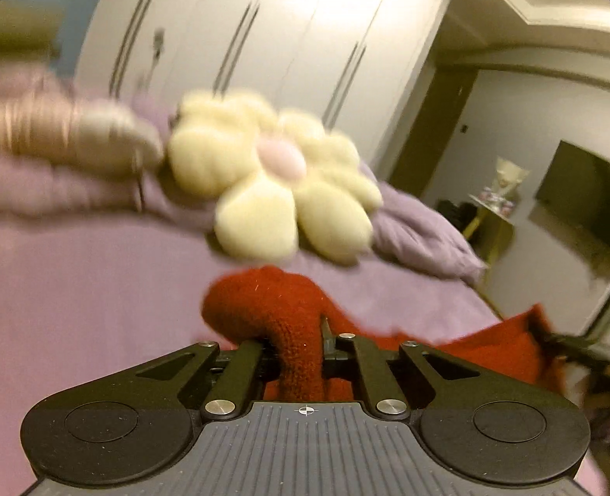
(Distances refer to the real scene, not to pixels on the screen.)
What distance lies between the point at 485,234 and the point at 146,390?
8.734 ft

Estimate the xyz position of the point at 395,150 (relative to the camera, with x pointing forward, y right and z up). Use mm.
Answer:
(3851, 1285, 1376)

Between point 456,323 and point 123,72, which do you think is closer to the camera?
point 456,323

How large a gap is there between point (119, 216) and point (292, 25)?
6.247 feet

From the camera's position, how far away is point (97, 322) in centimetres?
27.8

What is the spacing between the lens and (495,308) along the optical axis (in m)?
1.97

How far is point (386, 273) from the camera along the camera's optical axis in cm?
68.7

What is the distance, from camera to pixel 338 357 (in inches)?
3.86

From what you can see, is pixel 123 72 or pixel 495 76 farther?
pixel 495 76

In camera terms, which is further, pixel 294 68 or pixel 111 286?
pixel 294 68

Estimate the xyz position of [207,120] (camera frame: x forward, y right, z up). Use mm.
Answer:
(564, -208, 274)

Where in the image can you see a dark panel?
(576, 190)

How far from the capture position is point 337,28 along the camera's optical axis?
1667mm

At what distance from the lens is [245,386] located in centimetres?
7.0

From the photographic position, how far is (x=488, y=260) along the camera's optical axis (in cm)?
206.9

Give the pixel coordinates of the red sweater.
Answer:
(266, 307)

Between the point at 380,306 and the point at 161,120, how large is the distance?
603 mm

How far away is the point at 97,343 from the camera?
255 millimetres

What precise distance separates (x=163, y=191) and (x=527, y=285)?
7.677ft
